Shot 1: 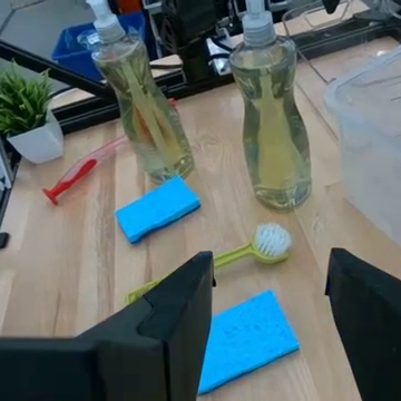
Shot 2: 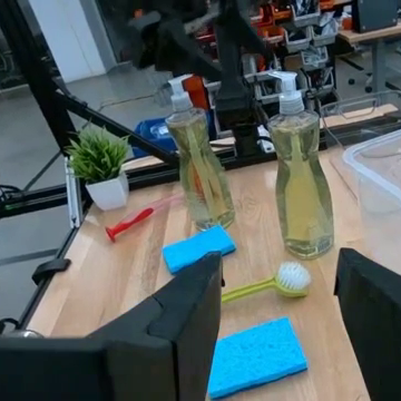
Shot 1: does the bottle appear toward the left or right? right
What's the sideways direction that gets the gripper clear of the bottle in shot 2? left
